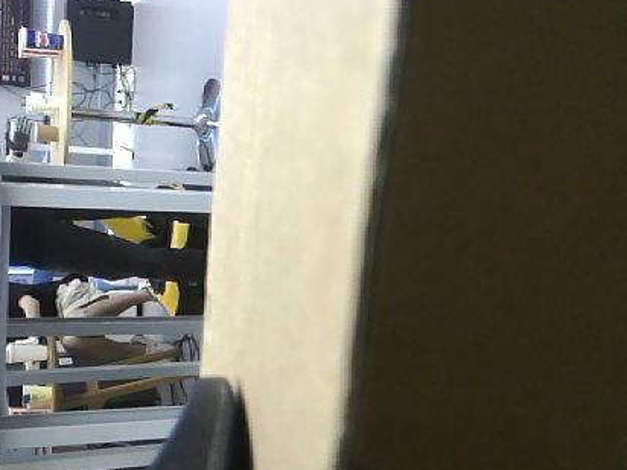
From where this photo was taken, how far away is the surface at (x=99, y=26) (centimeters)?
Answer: 531
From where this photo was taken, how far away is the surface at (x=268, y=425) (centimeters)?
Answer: 10
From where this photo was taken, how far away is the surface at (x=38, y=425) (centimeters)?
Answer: 201
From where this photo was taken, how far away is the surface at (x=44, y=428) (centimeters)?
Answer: 201
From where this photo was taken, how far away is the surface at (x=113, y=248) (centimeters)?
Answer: 328
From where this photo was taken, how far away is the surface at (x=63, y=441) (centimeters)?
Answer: 203
